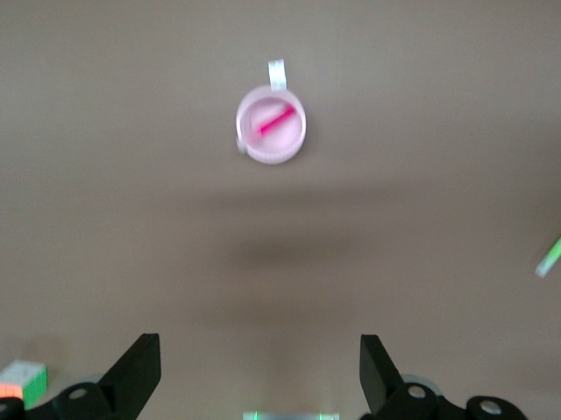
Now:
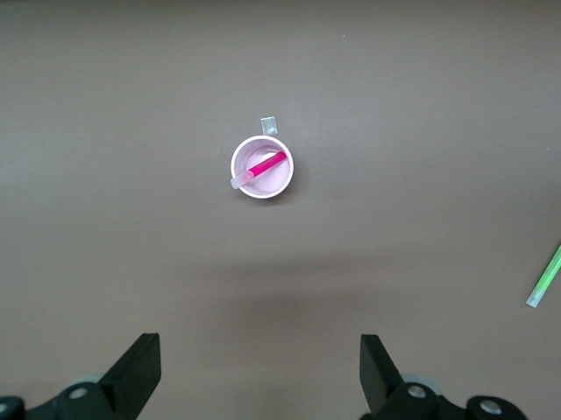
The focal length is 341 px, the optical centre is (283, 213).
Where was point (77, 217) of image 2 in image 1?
[69, 173]
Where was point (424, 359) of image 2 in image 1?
[426, 321]
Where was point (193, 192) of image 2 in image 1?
[193, 149]
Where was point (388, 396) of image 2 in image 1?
on the gripper
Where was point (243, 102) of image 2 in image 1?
[249, 47]
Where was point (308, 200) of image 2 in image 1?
[318, 161]
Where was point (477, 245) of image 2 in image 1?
[492, 212]
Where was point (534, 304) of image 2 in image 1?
[543, 274]
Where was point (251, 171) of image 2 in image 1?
[258, 127]
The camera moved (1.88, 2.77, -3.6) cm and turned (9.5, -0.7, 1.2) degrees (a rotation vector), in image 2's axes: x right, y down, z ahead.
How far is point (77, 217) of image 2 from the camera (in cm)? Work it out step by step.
Same point in image 1: (69, 173)
Lens distortion: small
Corrected for the turn = (69, 173) rotated by (-9.5, 0.7, -1.2) degrees = (76, 234)
Parallax in y = 234 - 217 = 17 px
Pixels from centre = 234 - 213 = 21 px
Depth = (focal length * move down - pixels from centre * move ahead) / parallax = (341 * 2.77 - 21 * (-3.6)) / 17 = (944.57 - (-75.6)) / 17 = 1020.17 / 17 = 60.0 cm
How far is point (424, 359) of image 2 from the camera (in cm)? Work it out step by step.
Same point in image 1: (426, 321)
Lens distortion: small
Corrected for the turn = (426, 321) rotated by (-9.5, 0.7, -1.2) degrees = (444, 385)
Parallax in y = 385 - 359 = 26 px
Pixels from centre = 385 - 213 = 172 px
Depth = (focal length * move down - pixels from centre * move ahead) / parallax = (341 * 2.77 - 172 * (-3.6)) / 26 = (944.57 - (-619.2)) / 26 = 1563.77 / 26 = 60.1 cm
